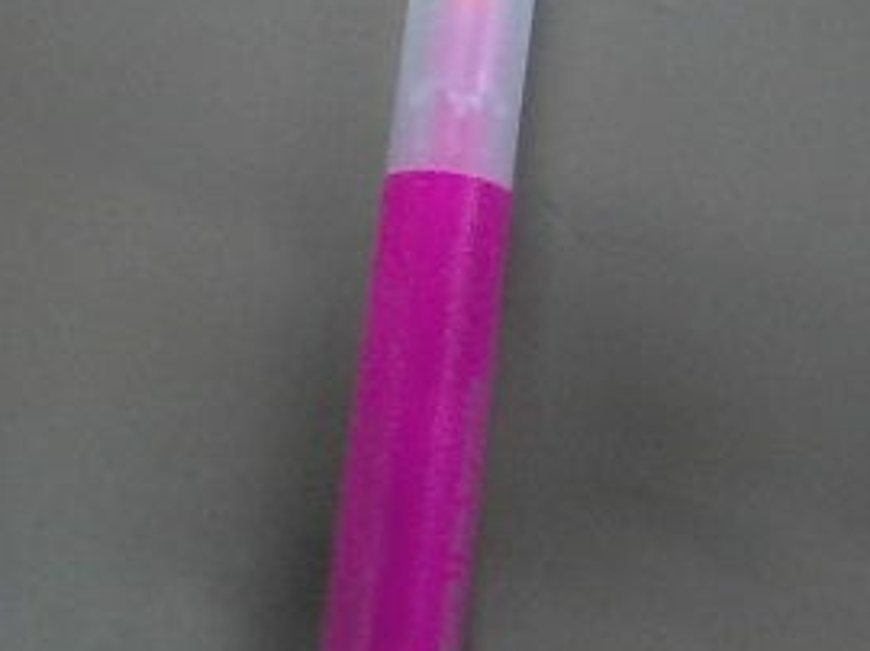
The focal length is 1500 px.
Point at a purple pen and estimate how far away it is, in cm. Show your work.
Pixel: (433, 301)
Edges: (348, 456), (482, 473)
Size in pixels = sqrt((482 - 348)**2 + (473 - 456)**2) = 135 px
Physical size ~ 1.6 cm
Distance = focal length * physical size / size in pixels = 1500 * 1.6 / 135 = 17.8 cm
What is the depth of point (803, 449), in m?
0.181
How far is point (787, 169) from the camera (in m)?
0.185
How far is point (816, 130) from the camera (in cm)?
18.6
